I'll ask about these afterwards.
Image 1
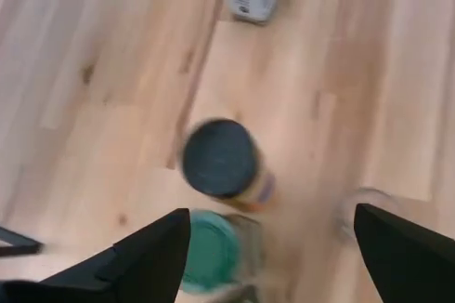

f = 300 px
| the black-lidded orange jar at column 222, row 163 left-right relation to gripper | left |
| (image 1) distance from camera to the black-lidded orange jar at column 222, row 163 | 167mm |
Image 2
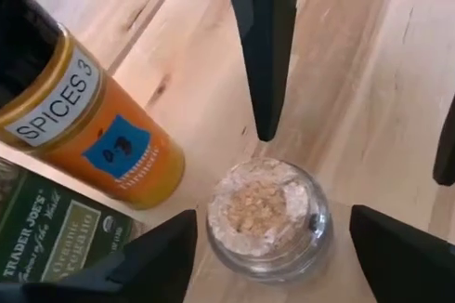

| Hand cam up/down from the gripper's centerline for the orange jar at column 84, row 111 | up |
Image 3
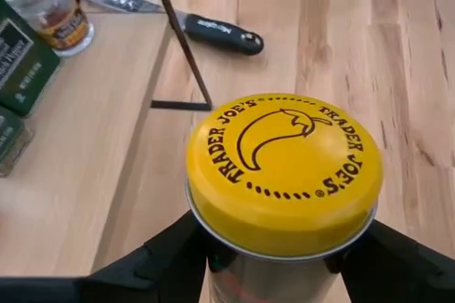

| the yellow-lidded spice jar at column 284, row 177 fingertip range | 49mm |
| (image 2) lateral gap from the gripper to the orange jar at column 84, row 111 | left 68mm |
